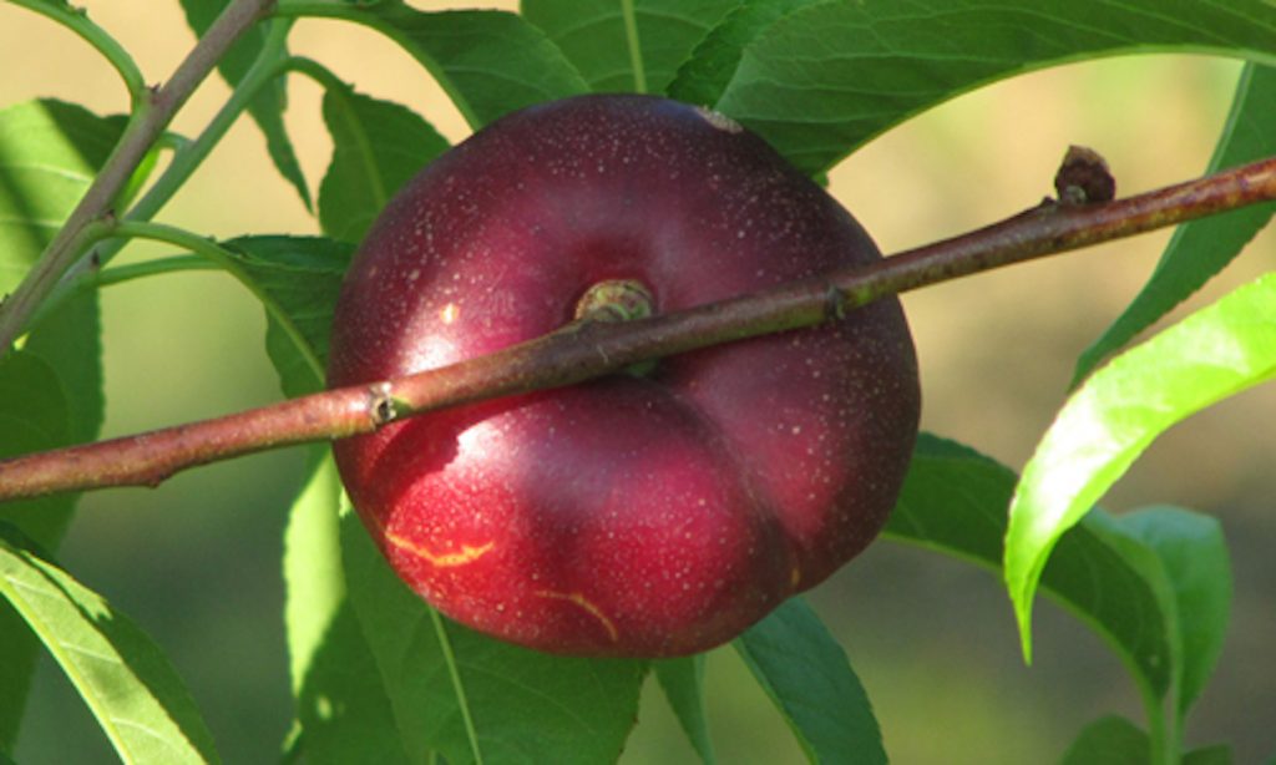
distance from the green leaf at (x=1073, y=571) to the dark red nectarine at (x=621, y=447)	13.1 cm
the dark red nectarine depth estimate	28.8 cm
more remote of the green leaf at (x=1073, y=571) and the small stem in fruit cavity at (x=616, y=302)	The green leaf
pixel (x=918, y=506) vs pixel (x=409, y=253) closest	Pixel (x=409, y=253)
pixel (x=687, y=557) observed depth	28.9 cm
